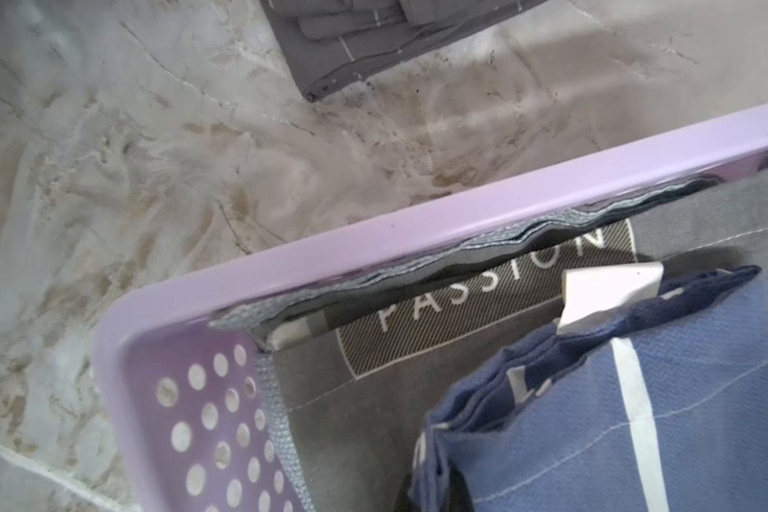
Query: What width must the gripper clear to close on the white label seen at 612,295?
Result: roughly 14 mm
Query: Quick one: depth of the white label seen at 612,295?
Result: roughly 113 mm
